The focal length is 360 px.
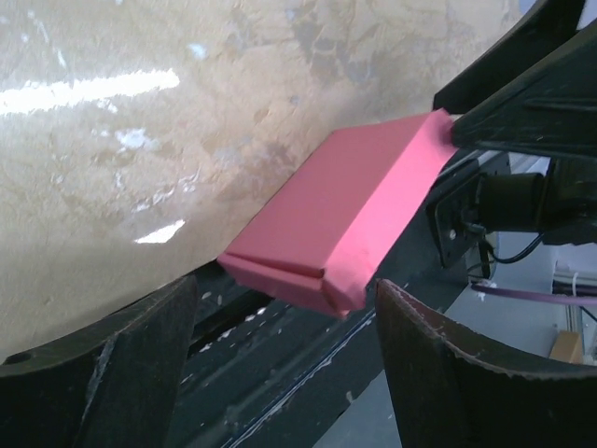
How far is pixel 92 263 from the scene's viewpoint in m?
0.159

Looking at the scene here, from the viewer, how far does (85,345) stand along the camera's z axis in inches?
3.10

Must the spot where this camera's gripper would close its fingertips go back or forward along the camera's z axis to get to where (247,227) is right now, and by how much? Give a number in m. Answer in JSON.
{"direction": "forward", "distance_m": 0.065}

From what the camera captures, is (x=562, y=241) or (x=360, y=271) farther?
(x=562, y=241)

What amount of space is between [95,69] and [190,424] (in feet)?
0.586

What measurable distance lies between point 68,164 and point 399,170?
0.489 feet

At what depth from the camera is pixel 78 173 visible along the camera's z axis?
0.507 feet

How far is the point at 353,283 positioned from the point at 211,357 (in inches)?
3.73

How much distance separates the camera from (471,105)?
0.778 feet

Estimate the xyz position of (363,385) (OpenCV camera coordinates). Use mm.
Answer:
(46, 124, 283)

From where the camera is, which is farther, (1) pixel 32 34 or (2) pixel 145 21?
(2) pixel 145 21

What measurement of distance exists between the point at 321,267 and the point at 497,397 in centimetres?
9.7

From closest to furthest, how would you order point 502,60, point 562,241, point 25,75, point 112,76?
point 25,75
point 112,76
point 502,60
point 562,241

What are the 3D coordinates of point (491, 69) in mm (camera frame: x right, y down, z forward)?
(116, -98, 224)

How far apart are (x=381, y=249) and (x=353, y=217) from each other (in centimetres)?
2.1

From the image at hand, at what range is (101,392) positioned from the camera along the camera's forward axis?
0.077 meters

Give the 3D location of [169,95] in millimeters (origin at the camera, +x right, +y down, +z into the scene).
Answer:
(-68, -66, 182)

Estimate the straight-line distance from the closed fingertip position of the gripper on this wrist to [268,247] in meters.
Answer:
0.040

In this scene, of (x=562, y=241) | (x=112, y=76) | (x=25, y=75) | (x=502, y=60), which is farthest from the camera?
(x=562, y=241)

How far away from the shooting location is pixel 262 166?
0.733ft

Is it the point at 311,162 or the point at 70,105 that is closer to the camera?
the point at 70,105

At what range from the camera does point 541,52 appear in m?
0.214

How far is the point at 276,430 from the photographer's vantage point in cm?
22.4

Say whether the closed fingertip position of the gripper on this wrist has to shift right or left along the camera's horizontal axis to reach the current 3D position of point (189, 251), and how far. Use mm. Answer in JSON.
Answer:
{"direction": "left", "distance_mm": 52}

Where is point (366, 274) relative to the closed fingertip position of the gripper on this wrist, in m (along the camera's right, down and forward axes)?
(0.036, -0.003, 0.014)

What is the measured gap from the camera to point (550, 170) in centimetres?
33.2

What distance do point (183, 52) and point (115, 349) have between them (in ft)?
0.517
